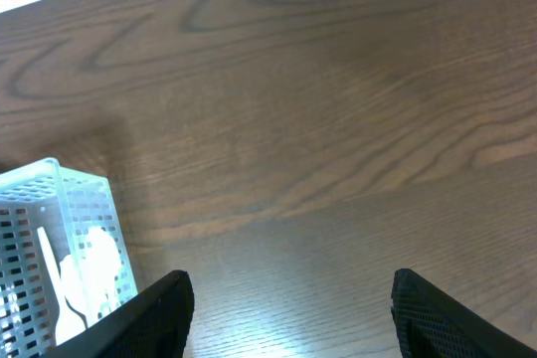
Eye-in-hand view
Q: side-to-side offset of the white spoon located at (x=69, y=326) from fingertips
Use mm. No need to be exact.
A: 253 mm to the left.
Q: Distance from the jaw tips to the white spoon located at (x=69, y=326) along the approach axis, in mm? No need to be exact.
A: Roughly 192 mm.
Q: Up or down, going by the wrist camera, to point the end effector at the white spoon located at (x=69, y=326)?
A: Down.
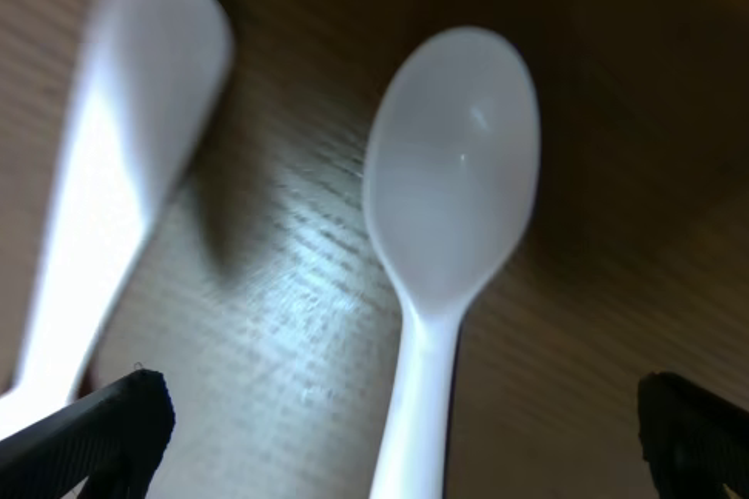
Q: side-to-side offset of the spoon located at (x=450, y=165) from fingertips
Use mm. No need to be exact.
A: 11 mm to the right.
Q: Distance from the jaw tips to the spoon located at (x=450, y=165) along the approach axis, in mm? No need to be exact.
A: Roughly 20 mm.
Q: Up or down, going by the wrist camera, to point the end effector at the spoon located at (x=450, y=165)?
A: Up.
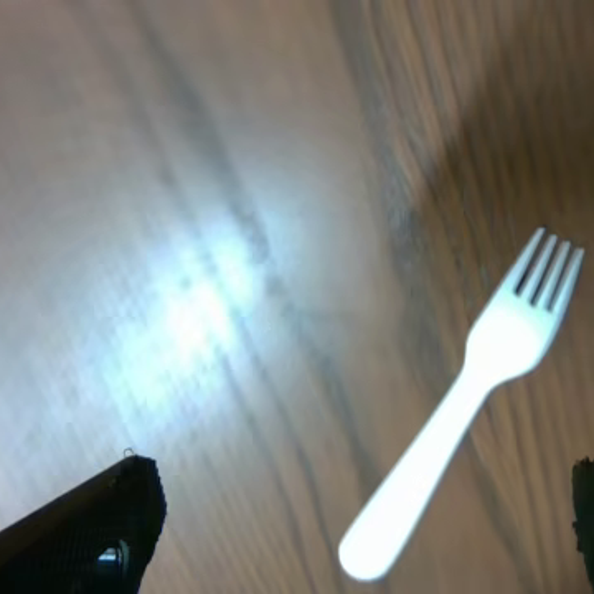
Q: side-to-side offset of the white plastic fork from fingertips
Use mm. No need to be exact.
A: 53 mm to the right.
Q: Distance from the jaw tips to the white plastic fork along the approach axis, in mm? No need to be exact.
A: Roughly 88 mm.
Q: Up or down, going by the wrist camera, to point the end effector at the white plastic utensil handle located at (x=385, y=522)?
A: Down.
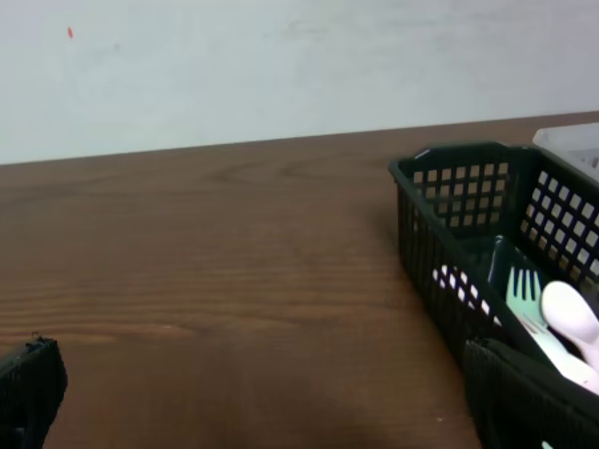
Q: side-to-side offset of the dark green basket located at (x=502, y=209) from fingertips
Use mm. No need to be exact.
A: 209 mm to the right.
Q: Distance from the jaw tips to the dark green basket along the approach axis, in mm? No need to be exact.
A: Roughly 261 mm.
